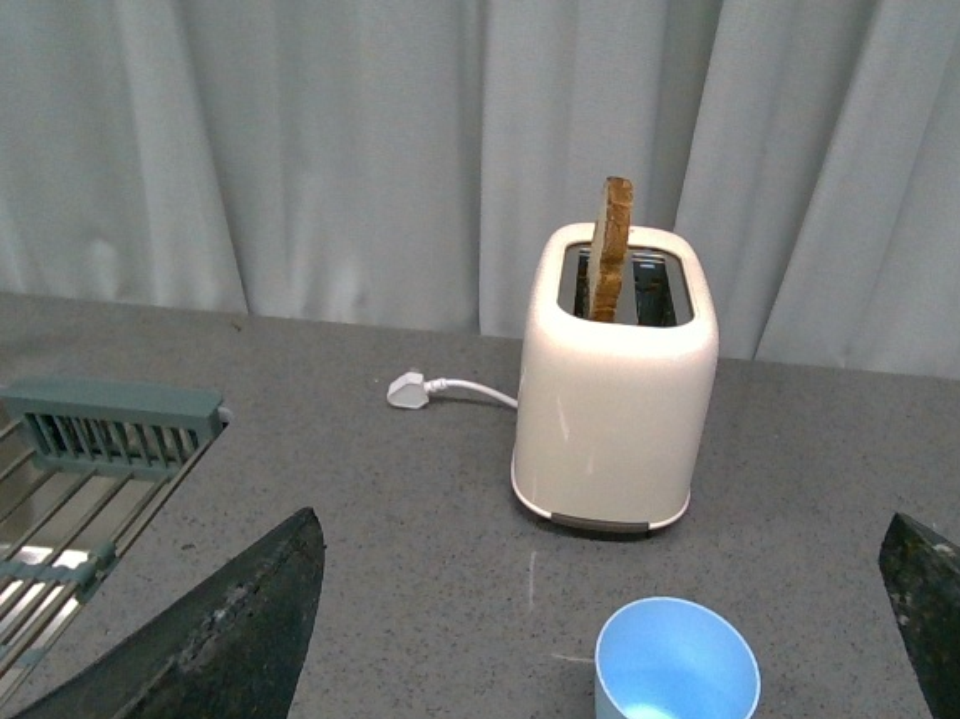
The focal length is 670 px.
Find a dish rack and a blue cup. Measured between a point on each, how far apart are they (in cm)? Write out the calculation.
Dish rack: at (94, 451), depth ≈ 62.6 cm
Blue cup: at (676, 669), depth ≈ 36.5 cm
Offset in the image plane ≈ 50.4 cm
Depth offset = 62.6 - 36.5 = 26.1 cm
Distance = √(offset in the image plane² + depth offset²) = √(50.4² + 26.1²) = 56.8 cm
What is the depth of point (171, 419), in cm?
59.3
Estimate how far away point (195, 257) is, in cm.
73.6
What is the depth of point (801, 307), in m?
0.69
